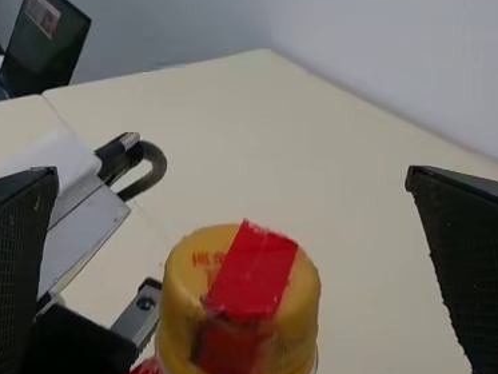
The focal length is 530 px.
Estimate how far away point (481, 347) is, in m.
0.079
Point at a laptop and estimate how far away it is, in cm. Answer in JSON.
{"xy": [50, 28], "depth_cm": 90.6}
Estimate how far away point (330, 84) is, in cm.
76.9
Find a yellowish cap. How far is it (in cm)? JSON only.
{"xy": [236, 331], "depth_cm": 8.6}
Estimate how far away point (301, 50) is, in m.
0.826
